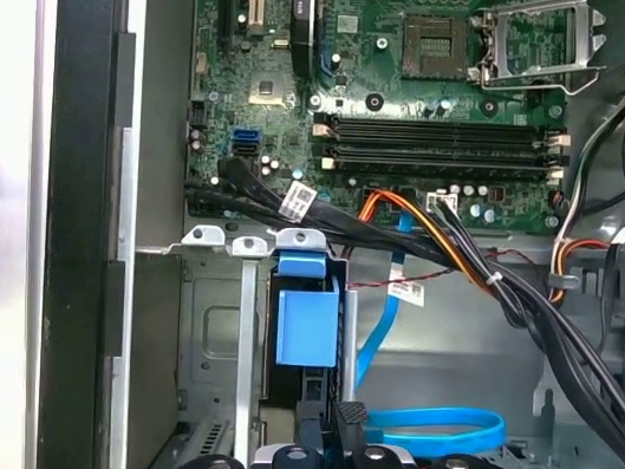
Using depth, how far is the spot at (397, 139) from the spot at (501, 399)?
Answer:
19.0cm.
So which is further, the spot at (501, 399) or the spot at (122, 129)?
Answer:
The spot at (501, 399).
Is the spot at (437, 202) or the spot at (72, 105) the nearer one?
Answer:
The spot at (72, 105).
Compute the depth of the spot at (204, 287) in camera coordinates.
Answer:
31.8cm.
